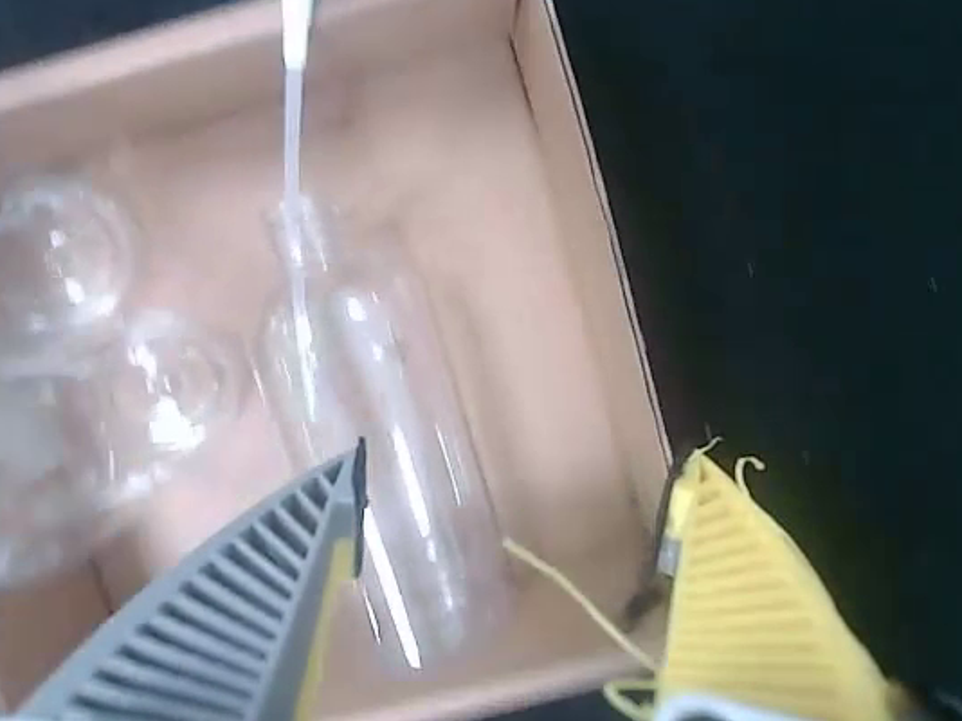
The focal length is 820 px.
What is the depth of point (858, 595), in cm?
22.8
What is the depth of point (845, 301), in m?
0.216
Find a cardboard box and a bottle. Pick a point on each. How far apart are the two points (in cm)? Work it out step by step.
Cardboard box: at (449, 137), depth ≈ 20.7 cm
Bottle: at (352, 365), depth ≈ 22.2 cm
Gap across the image ≈ 6.3 cm
Depth gap = 22.2 − 20.7 = 1.5 cm
Total distance = √(gap across the image² + depth gap²) = √(6.3² + 1.5²) = 6.5 cm
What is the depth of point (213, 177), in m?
0.214
